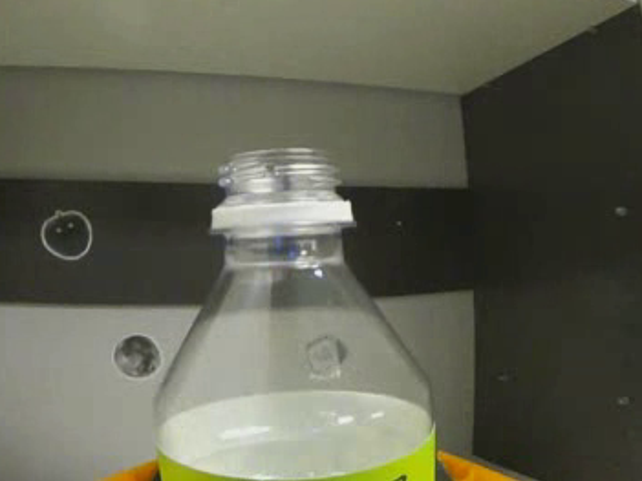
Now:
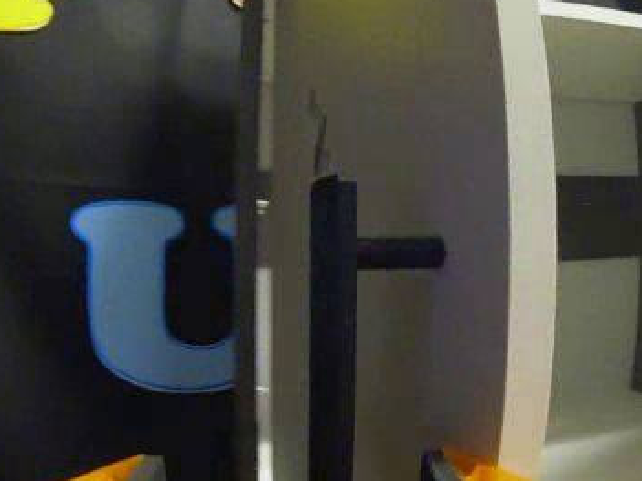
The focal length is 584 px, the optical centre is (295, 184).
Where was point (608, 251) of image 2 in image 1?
[427, 286]
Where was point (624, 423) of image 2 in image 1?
out of view
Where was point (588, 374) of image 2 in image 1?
hidden
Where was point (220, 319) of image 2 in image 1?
out of view
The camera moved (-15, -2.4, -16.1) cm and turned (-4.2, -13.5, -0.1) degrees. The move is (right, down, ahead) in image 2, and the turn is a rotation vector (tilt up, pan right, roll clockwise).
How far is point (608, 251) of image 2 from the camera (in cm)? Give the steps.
Same point in image 1: (427, 286)
Lens distortion: too large to triangulate
Depth: about 68.6 cm
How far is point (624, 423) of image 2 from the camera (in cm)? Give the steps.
Same point in image 1: out of view, so can't triangulate
Depth: about 54.5 cm
